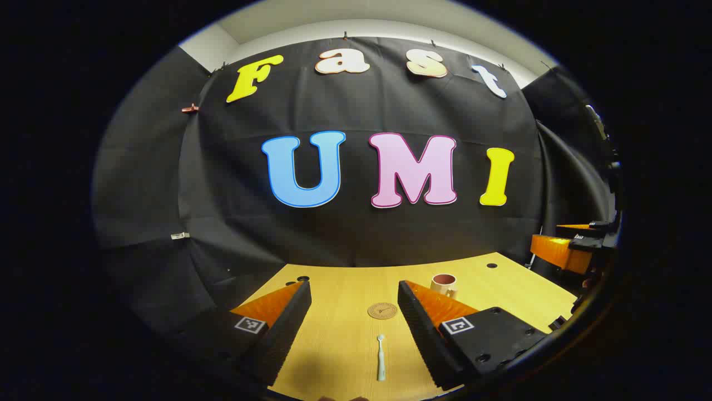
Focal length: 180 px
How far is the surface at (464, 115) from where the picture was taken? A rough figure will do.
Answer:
About 0.60 m.
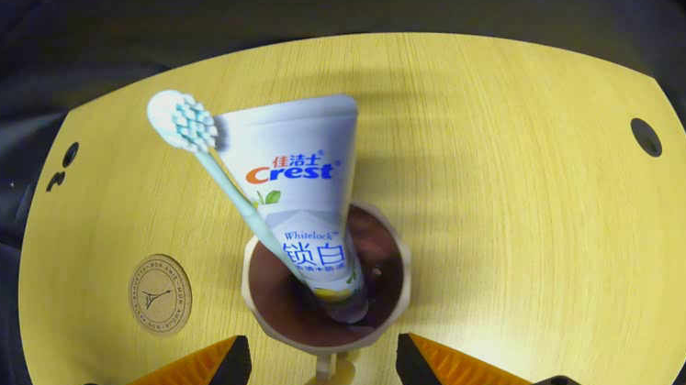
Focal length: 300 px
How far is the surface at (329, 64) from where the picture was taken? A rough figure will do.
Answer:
About 0.30 m.
